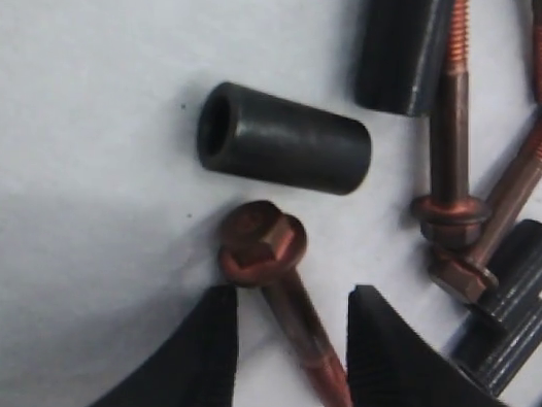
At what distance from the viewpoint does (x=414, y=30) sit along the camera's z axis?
10.5 centimetres

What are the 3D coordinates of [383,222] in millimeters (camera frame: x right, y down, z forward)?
(31, 5, 137)

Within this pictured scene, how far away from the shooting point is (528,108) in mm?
148

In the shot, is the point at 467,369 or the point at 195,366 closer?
the point at 195,366

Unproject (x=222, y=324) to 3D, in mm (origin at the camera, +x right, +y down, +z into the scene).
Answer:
(-9, 23, 99)

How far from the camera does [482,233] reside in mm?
145

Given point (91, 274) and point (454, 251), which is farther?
point (454, 251)

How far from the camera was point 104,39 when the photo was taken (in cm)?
9.1

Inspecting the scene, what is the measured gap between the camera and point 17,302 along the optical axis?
0.10 m

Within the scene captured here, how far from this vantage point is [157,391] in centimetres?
7.7

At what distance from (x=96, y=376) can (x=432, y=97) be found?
0.316ft

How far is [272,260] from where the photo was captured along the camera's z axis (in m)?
0.11

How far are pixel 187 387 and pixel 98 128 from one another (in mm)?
50

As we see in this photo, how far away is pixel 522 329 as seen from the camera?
6.40 inches

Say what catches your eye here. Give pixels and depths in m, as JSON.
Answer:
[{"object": "bolt", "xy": [285, 306], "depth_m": 0.121}, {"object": "sleeve", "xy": [284, 138], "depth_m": 0.100}]

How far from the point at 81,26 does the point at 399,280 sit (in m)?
0.11

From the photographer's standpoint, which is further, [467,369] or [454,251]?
[467,369]

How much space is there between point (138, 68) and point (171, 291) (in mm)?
49
